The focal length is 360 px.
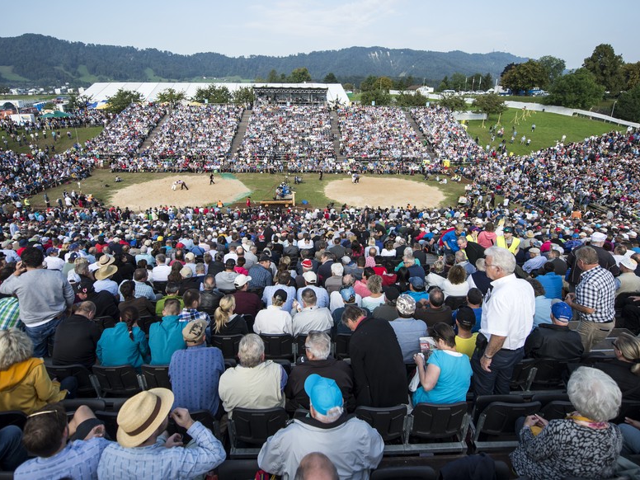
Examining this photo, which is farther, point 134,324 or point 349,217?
point 349,217

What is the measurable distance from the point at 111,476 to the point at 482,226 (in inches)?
636

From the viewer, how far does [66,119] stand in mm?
47181

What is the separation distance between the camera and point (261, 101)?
5327 centimetres

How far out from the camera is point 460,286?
22.9ft

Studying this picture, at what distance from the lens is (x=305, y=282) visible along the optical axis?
288 inches

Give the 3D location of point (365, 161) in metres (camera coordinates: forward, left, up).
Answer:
(38.23, -4.81, 8.32)

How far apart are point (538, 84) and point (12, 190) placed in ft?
278

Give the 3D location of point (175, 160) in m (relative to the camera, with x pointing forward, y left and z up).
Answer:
(37.37, 15.05, 8.28)

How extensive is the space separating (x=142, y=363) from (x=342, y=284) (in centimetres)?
386

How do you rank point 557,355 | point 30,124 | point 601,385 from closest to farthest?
point 601,385
point 557,355
point 30,124

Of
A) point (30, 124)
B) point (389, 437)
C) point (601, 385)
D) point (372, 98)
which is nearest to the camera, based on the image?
point (601, 385)

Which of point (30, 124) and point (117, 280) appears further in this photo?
point (30, 124)

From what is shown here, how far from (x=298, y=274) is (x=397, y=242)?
398 centimetres

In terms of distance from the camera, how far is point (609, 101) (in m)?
60.5

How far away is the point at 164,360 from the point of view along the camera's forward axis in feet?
15.6

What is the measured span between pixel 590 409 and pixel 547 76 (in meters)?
91.8

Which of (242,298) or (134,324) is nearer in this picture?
(134,324)

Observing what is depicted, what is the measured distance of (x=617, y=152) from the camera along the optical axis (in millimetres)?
34552

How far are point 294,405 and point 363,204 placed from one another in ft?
77.2

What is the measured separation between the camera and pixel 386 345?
12.5 feet

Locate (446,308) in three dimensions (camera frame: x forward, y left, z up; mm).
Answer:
(5620, -1954, -1063)

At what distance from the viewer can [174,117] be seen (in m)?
46.2
